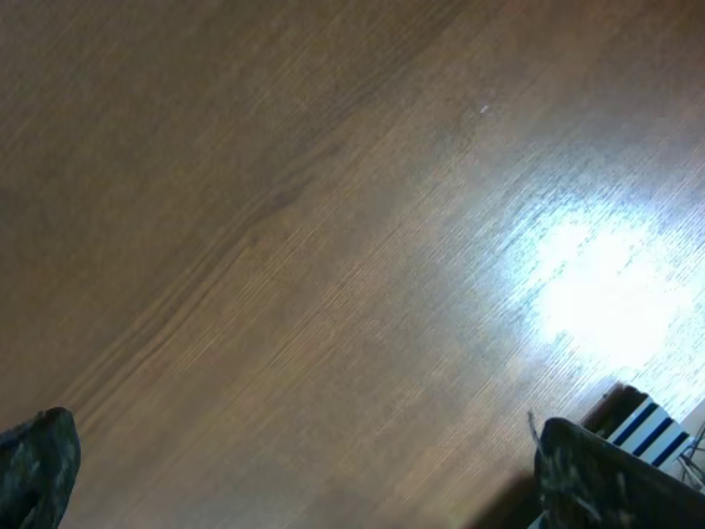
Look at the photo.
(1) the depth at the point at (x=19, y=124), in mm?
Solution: 327 mm.
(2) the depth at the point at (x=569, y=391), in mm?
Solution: 423 mm.
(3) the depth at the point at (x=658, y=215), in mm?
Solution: 415 mm.
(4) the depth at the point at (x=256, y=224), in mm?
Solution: 363 mm.
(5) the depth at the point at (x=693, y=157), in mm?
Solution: 414 mm.
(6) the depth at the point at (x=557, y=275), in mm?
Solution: 408 mm.
